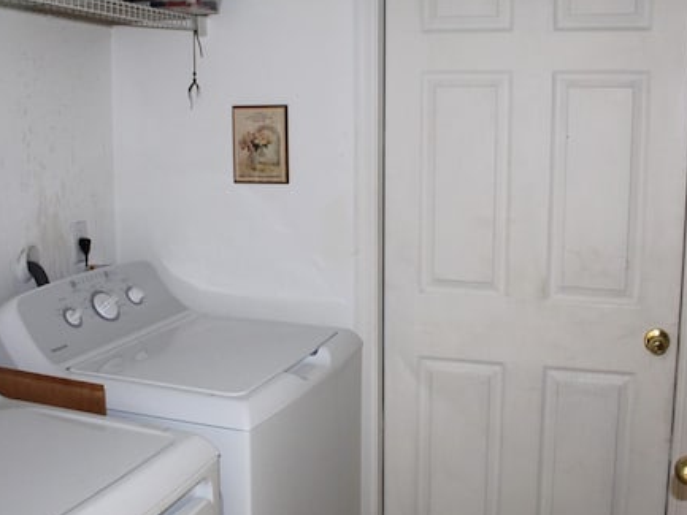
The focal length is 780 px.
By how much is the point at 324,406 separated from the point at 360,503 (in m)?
0.50

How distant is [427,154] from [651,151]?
572 mm

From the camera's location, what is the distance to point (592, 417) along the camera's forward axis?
2.08 meters

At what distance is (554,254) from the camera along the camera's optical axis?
2.04 metres

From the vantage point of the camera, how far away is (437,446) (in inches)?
87.3

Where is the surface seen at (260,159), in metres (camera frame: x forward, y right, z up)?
(2.20, -0.23, 0.28)

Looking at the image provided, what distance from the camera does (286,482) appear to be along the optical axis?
5.66 ft

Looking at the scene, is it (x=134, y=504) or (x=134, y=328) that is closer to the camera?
(x=134, y=504)

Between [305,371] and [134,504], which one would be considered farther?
[305,371]

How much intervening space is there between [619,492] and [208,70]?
163cm

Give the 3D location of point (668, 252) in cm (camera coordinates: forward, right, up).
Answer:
(196, 83, 1)

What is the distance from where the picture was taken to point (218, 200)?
7.47 feet

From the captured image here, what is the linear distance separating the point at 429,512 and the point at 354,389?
0.45 m

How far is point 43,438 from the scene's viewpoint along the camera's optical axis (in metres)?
1.49

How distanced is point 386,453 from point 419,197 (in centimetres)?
75

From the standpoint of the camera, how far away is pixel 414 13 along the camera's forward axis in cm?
204

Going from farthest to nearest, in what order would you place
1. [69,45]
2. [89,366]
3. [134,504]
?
1. [69,45]
2. [89,366]
3. [134,504]

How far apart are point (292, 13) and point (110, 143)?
685 mm

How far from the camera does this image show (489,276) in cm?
210

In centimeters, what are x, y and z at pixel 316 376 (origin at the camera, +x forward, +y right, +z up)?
(187, -6, -28)

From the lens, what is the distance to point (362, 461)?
7.38ft

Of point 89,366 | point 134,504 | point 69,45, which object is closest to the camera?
point 134,504

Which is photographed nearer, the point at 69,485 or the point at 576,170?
the point at 69,485
